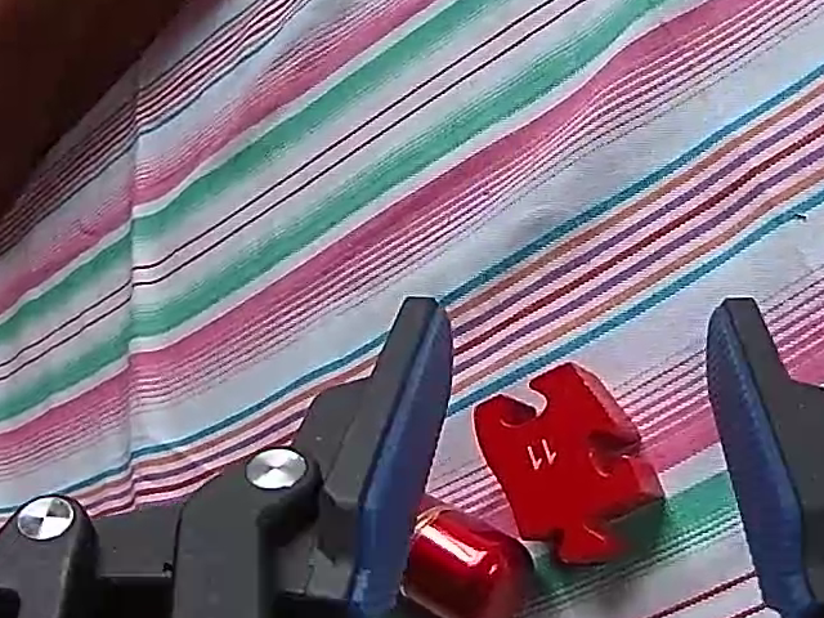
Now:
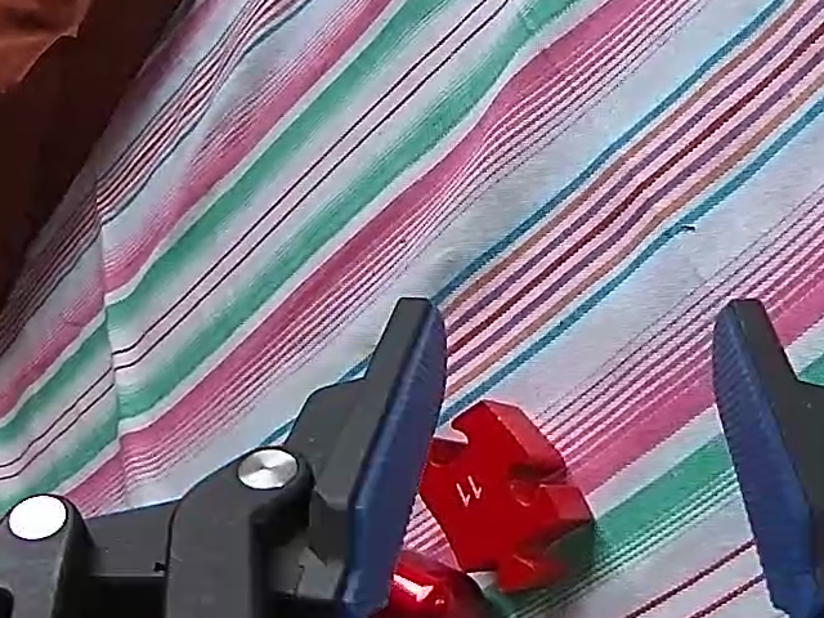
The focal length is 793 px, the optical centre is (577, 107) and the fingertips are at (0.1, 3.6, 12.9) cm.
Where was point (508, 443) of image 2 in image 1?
[592, 408]
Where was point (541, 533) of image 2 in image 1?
[610, 506]
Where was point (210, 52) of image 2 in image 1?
out of view
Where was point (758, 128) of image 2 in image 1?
out of view
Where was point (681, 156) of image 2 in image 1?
[798, 147]
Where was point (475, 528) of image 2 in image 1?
[541, 495]
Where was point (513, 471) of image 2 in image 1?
[592, 439]
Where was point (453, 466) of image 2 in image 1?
[526, 428]
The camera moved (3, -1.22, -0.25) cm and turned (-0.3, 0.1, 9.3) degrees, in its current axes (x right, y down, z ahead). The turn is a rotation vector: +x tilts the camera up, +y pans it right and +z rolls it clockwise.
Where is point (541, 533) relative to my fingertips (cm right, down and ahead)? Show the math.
Same point in image 1: (610, 506)
Lens distortion: too large to triangulate
Estimated depth ≈ 15.9 cm
Right of the camera ≈ -0.8 cm
Down from the camera ≈ 9.5 cm
Offset = (right, down, depth) − fingertips = (-0.8, 9.5, 15.9) − (0.1, 3.6, 12.9) = (-0.9, 5.9, 3.0) cm
Between the fingers? no
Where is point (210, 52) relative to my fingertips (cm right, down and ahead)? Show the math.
Same point in image 1: out of view, so can't triangulate
Estimated depth ≈ 33.1 cm
Right of the camera ≈ -16.6 cm
Down from the camera ≈ -2.5 cm
Offset = (right, down, depth) − fingertips = (-16.6, -2.5, 33.1) − (0.1, 3.6, 12.9) = (-16.7, -6.1, 20.2) cm
Between the fingers? no
